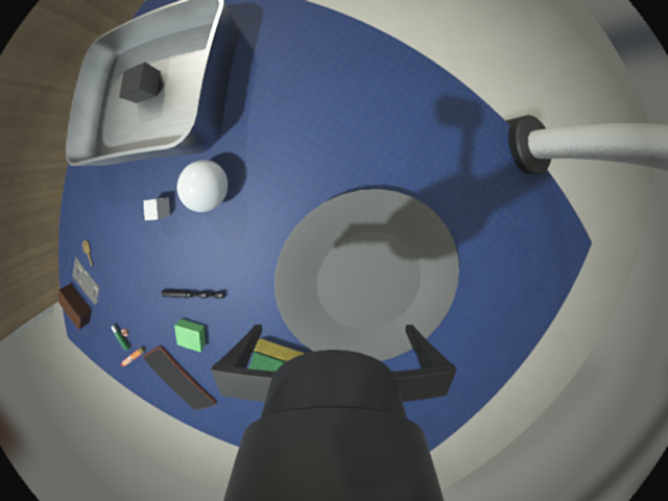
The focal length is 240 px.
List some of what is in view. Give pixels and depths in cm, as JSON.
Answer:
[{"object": "cube", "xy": [140, 82], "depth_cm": 17.1}, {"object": "phone", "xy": [179, 379], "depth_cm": 32.5}, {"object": "ball", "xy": [203, 186], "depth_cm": 20.4}, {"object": "block", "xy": [190, 335], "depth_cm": 28.7}, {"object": "plate", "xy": [366, 273], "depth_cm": 28.9}, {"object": "bin", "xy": [172, 88], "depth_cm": 21.1}]

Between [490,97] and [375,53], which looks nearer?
[375,53]

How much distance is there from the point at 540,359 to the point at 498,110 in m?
2.405

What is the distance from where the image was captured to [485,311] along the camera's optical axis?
1.059 ft

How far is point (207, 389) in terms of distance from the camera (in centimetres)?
34.2

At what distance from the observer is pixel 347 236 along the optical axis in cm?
27.5

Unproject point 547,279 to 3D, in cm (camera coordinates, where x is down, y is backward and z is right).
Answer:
(5.3, -31.8, 39.4)

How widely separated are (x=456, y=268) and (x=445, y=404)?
0.315 metres

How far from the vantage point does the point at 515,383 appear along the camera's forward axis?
1.739m

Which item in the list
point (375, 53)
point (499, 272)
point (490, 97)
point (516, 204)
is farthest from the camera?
point (490, 97)

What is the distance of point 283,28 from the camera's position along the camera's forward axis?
204mm

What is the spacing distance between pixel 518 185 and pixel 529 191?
29 mm

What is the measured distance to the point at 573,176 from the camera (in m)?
1.187

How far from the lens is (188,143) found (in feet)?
0.636

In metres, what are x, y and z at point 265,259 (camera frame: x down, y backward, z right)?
(0.011, -0.282, -0.082)

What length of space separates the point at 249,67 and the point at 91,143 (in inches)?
10.85

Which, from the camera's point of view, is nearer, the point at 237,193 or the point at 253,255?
the point at 237,193

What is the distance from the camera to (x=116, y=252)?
0.875 feet
